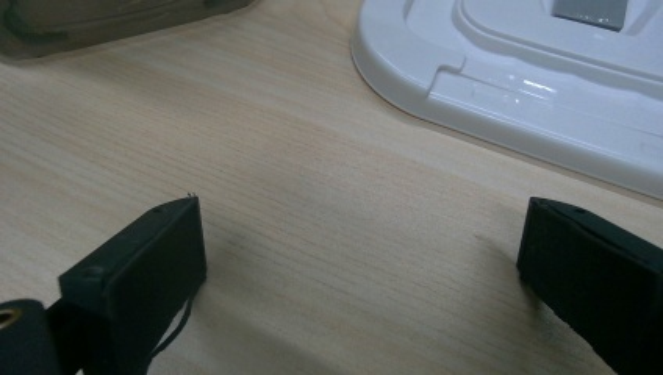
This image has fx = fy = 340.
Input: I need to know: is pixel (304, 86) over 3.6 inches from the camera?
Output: Yes
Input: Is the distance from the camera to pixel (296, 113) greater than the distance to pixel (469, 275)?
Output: Yes
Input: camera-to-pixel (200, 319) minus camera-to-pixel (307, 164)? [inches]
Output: Approximately -0.9 inches
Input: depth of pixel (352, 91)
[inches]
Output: Approximately 5.2 inches
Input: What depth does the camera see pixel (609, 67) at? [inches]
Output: Approximately 4.7 inches
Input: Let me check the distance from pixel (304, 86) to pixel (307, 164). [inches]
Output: Approximately 1.4 inches
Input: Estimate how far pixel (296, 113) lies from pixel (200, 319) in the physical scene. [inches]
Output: Approximately 3.0 inches
